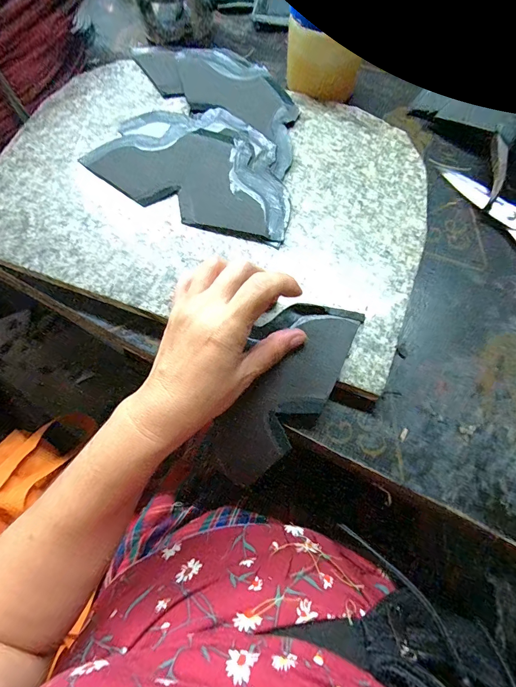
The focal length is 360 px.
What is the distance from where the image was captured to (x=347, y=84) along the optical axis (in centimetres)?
36.4

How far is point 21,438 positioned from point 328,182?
499 millimetres

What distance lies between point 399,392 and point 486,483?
8.3cm

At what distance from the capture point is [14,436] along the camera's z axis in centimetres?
48.7

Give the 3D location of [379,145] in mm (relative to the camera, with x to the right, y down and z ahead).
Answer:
(114, -187, 336)

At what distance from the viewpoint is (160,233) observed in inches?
12.20

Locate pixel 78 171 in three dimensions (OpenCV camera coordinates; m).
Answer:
(-0.169, -0.163, 0.337)

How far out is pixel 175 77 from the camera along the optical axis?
0.367 metres

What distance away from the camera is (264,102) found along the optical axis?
349 millimetres

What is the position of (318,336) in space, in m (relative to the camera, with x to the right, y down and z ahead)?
(0.046, -0.005, 0.271)

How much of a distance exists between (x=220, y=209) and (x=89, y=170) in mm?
138

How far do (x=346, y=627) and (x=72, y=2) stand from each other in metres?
0.630

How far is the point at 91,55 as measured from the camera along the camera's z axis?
413 millimetres

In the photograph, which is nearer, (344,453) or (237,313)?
(237,313)

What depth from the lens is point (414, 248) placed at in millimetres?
298

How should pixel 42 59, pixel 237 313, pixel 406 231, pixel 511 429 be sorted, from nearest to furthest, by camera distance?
pixel 237 313, pixel 511 429, pixel 406 231, pixel 42 59

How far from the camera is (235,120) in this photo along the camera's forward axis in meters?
0.340

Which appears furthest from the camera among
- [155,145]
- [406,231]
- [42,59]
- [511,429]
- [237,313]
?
[42,59]

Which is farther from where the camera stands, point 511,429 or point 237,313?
point 511,429

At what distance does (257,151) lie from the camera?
12.83 inches

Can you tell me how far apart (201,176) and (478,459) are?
32.1cm

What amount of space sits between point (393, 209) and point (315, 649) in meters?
0.343

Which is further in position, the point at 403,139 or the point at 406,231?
the point at 403,139
